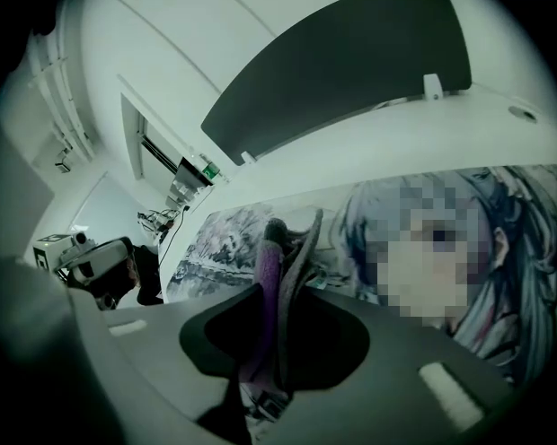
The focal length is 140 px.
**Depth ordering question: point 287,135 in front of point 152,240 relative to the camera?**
Yes.

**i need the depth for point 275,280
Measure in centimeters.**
9.6 centimeters.

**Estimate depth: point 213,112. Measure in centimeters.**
35.7 centimeters.

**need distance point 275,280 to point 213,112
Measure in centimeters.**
53.8 centimeters.

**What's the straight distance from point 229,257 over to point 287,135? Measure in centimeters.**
37.6 centimeters.

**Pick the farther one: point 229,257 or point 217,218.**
Point 217,218.

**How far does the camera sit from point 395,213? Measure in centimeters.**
10.2 centimeters.

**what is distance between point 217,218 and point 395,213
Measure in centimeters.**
39.3 centimeters.

